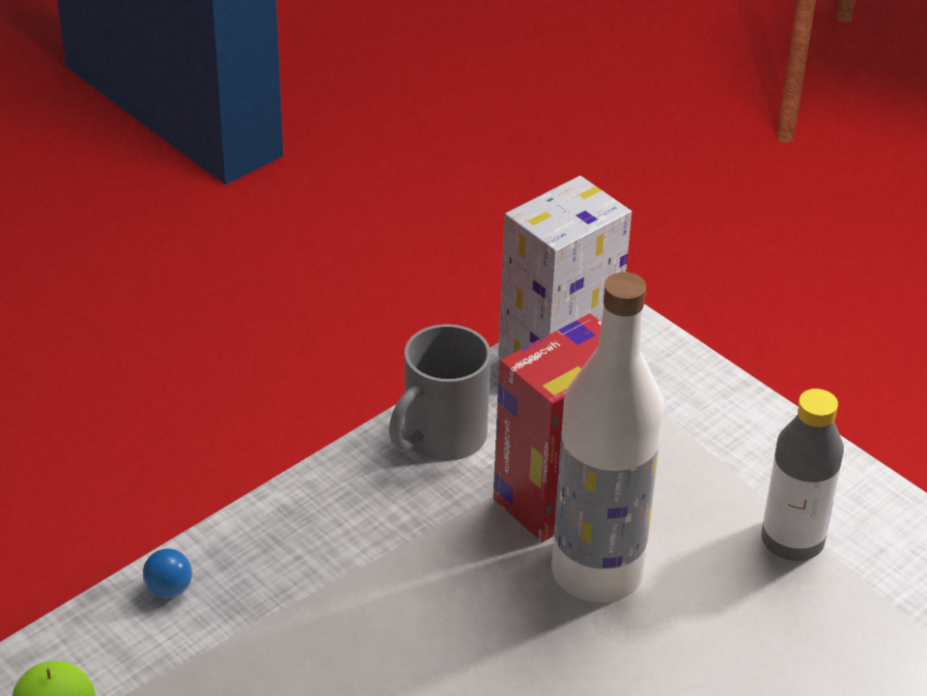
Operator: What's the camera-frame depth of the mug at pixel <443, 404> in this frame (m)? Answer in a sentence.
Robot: The depth is 1.71 m.
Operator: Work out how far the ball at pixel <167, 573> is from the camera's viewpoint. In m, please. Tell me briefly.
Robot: Maybe 1.60 m.
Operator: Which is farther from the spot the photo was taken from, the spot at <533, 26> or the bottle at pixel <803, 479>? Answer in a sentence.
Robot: That would be the spot at <533, 26>.
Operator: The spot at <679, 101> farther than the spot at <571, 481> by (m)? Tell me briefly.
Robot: About 1.68 m.
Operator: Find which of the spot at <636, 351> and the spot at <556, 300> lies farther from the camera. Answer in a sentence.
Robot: The spot at <556, 300> is further.
